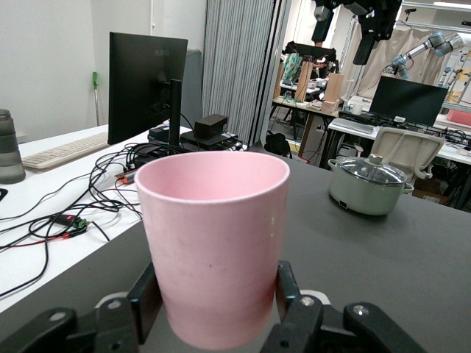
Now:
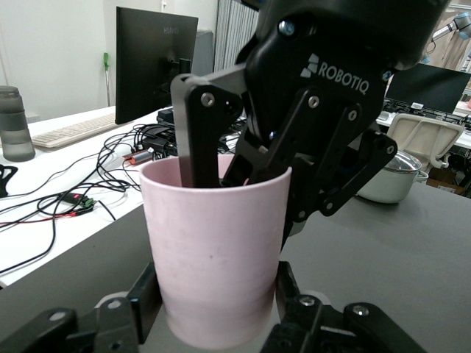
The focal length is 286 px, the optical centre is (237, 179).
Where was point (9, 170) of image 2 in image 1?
[0, 193]
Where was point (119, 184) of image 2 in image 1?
[112, 204]
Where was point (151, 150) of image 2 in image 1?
hidden
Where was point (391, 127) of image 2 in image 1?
[376, 141]
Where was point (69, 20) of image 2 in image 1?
[58, 41]
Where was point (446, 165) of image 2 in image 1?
[430, 175]
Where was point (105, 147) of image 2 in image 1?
[97, 167]
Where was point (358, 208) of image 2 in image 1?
[348, 221]
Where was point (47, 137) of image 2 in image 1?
[37, 158]
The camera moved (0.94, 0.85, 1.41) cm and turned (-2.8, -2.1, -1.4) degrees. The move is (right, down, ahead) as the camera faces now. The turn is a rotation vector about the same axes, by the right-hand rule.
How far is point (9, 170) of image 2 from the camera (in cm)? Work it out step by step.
Match in image 1: (0, 193)
Lens distortion: small
With the camera's turn undone = (0, 193) rotated by (2.8, 2.1, 1.4) degrees = (17, 173)
Parallax in x = 17 - 9 = 8 px, too small to triangulate
Depth by eye ≈ 81.4 cm
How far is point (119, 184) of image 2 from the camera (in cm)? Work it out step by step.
Match in image 1: (112, 204)
Lens distortion: small
With the camera's turn undone = (112, 204) rotated by (2.8, 2.1, 1.4) degrees = (124, 187)
Parallax in x = 124 - 119 = 5 px, too small to triangulate
Depth by eye ≈ 84.1 cm
